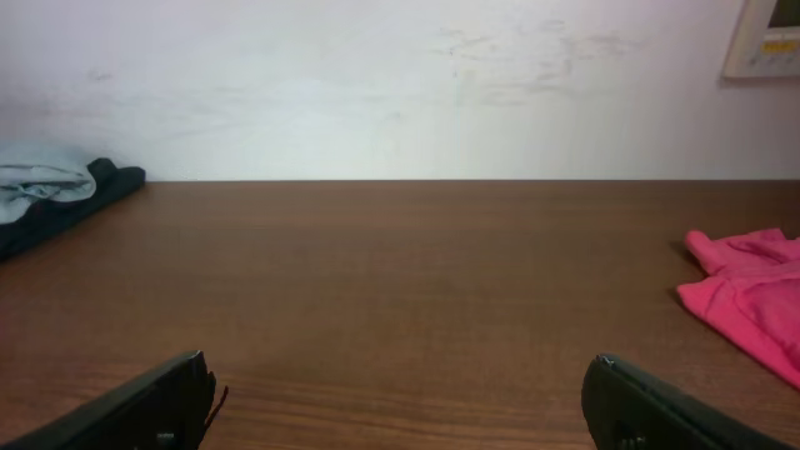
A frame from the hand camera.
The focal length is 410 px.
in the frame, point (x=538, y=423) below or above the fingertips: Below.
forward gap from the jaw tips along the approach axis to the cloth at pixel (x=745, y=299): 20.7cm.
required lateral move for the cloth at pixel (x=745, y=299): Right.
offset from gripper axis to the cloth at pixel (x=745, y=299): 28.8cm to the right; 12.4cm down.
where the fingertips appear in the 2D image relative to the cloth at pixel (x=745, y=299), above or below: Below.
